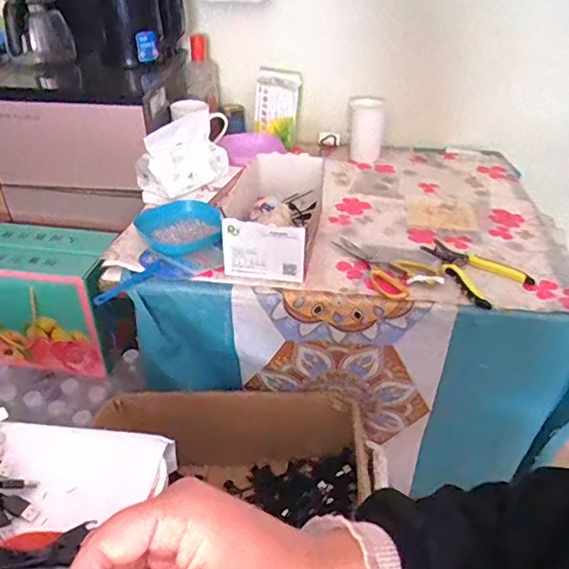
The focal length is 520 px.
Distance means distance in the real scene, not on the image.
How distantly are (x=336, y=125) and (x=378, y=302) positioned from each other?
0.542m

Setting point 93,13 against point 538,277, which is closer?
point 538,277

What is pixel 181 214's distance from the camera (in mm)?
883

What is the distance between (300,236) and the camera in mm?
728

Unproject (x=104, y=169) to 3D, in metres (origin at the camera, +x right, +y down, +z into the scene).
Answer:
(-0.328, -0.210, 0.948)

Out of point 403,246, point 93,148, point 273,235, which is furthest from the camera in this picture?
point 93,148

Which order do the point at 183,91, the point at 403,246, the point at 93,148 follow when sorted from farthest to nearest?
the point at 183,91 → the point at 93,148 → the point at 403,246

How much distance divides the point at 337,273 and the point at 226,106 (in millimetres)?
541

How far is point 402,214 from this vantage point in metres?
0.921

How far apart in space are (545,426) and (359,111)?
683 mm

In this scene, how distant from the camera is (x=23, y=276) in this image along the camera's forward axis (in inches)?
35.39

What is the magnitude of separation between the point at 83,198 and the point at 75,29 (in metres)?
0.349

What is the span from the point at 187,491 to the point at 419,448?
712 millimetres

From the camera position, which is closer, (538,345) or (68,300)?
(538,345)

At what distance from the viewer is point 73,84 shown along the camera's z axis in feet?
3.542

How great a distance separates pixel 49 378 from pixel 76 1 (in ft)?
2.418

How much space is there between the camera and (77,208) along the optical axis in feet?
3.340

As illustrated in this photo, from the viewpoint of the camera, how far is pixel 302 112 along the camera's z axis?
115.9cm

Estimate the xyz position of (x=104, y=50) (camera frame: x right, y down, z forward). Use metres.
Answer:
(-0.349, -0.453, 1.011)

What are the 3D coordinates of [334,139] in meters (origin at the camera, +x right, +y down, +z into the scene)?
(0.111, -0.321, 1.154)

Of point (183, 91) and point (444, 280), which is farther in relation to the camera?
point (183, 91)

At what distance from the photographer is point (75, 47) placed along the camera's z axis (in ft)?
3.377

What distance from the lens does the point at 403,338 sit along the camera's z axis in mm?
769
